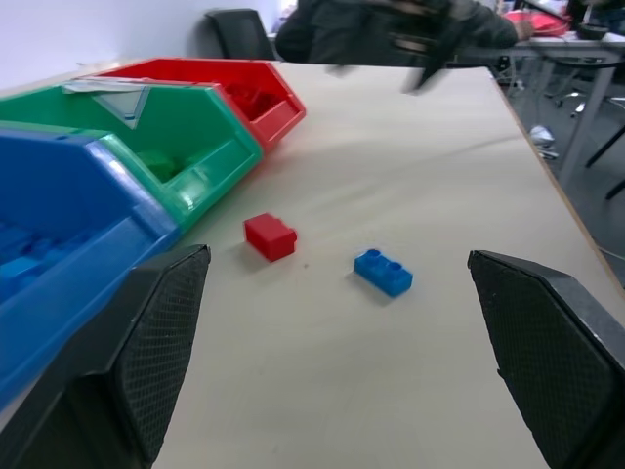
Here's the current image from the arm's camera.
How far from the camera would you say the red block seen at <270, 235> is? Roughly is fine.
229 mm
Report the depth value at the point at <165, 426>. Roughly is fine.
71 mm
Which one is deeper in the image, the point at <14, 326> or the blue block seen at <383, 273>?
The blue block seen at <383, 273>
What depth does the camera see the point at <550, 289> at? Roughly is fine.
71 mm
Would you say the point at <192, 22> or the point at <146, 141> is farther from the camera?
The point at <192, 22>
